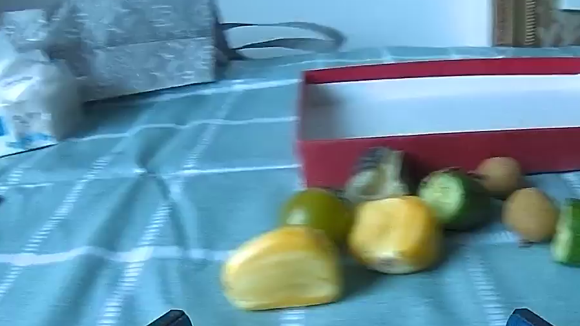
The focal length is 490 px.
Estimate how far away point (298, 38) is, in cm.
63.8
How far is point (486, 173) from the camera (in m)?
0.280
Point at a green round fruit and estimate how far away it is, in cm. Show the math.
Location: (321, 210)
Edge pixels: (286, 201), (352, 222)
Apparent span = sqrt((352 - 286)^2 + (222 - 201)^2) = 69 px
True span: about 3.4 cm
Distance = focal length * true span / apparent span = 490 * 3.4 / 69 = 24.1 cm
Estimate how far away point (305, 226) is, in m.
0.210
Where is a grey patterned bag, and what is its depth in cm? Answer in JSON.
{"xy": [124, 44], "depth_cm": 50.7}
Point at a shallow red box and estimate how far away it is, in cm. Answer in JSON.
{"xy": [555, 113], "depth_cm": 40.3}
